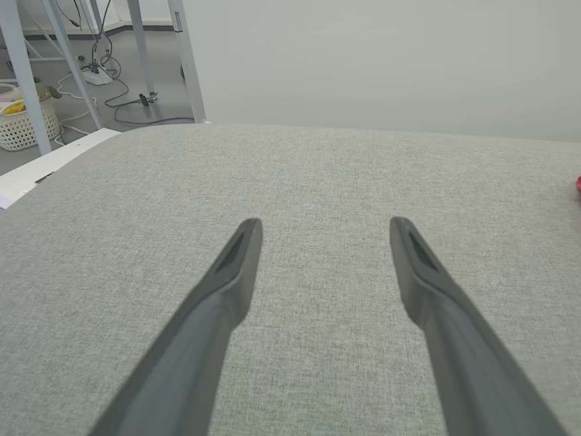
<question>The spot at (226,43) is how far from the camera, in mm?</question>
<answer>It's roughly 595 millimetres from the lens.</answer>
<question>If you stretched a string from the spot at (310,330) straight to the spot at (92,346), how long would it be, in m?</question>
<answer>It comes to 0.127 metres.</answer>
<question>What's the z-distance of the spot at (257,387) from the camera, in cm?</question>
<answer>Estimated at 17.0 centimetres.</answer>
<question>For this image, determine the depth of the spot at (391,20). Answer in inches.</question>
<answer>Maybe 19.8 inches.</answer>
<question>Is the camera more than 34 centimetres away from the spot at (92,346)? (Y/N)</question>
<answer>N.</answer>
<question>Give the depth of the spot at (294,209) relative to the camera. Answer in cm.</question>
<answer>Roughly 27.0 centimetres.</answer>
